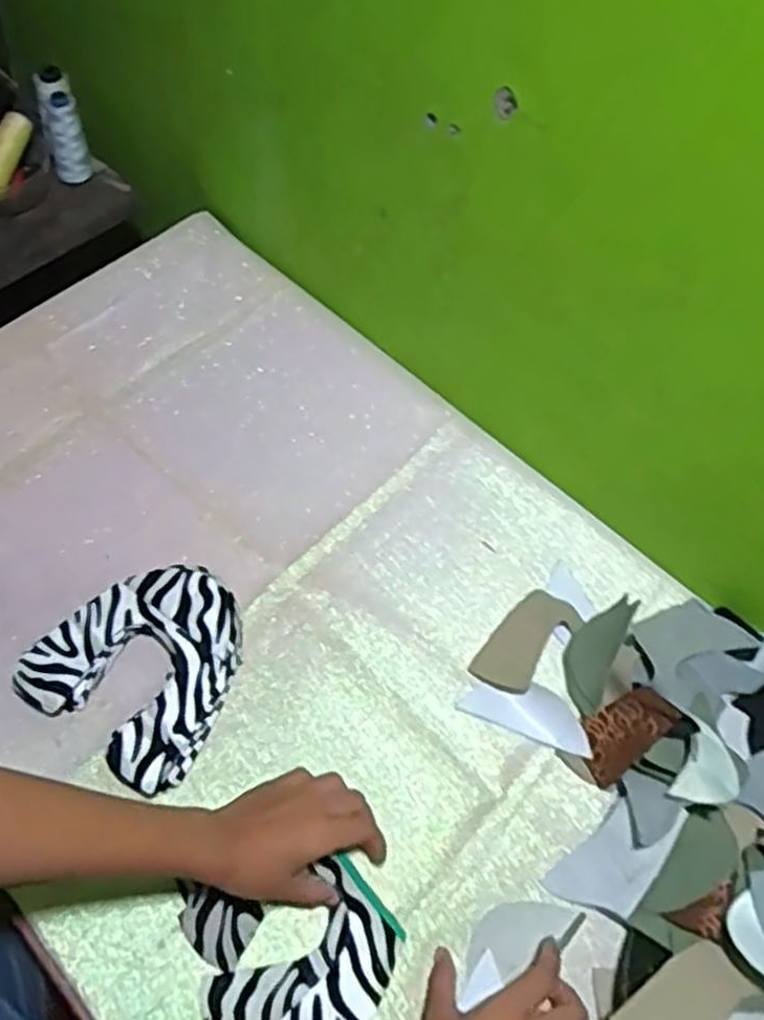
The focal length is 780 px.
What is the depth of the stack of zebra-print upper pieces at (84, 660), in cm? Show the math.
Edges: (237, 604), (105, 762)
Physical size ≈ 17.5 cm
Size in the image = √((237 - 105)² + (762 - 604)²) = 206 px
Distance from the camera = focal length × physical size / size in the image = 780 × 17.5 / 206 = 66.3 cm
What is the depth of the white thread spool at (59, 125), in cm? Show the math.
Edges: (45, 66), (79, 185)
Physical size ≈ 15.5 cm
Size in the image = √((79 - 45)² + (185 - 66)²) = 124 px
Distance from the camera = focal length × physical size / size in the image = 780 × 15.5 / 124 = 97.5 cm
